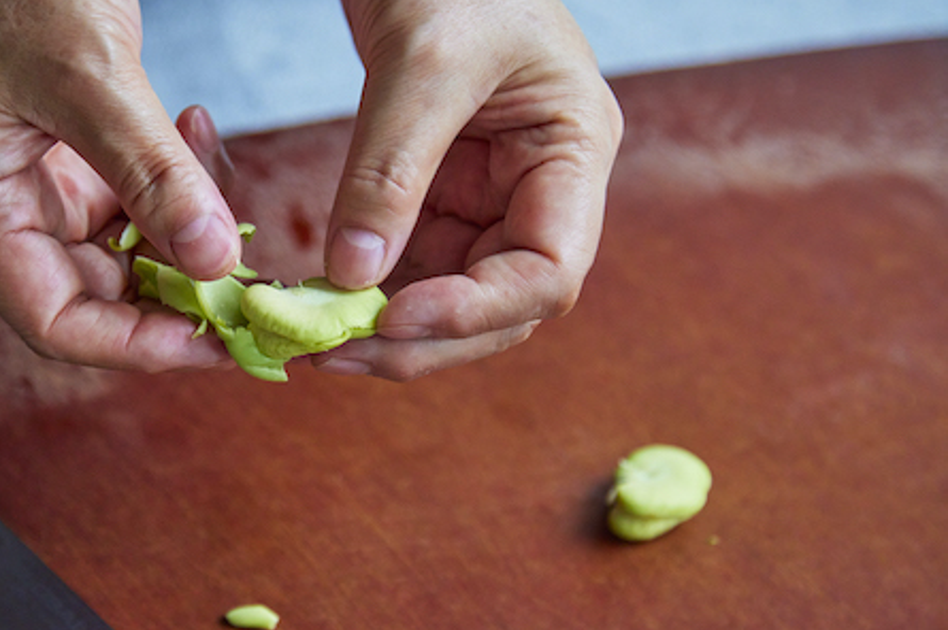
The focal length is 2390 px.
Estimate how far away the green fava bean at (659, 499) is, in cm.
57.9
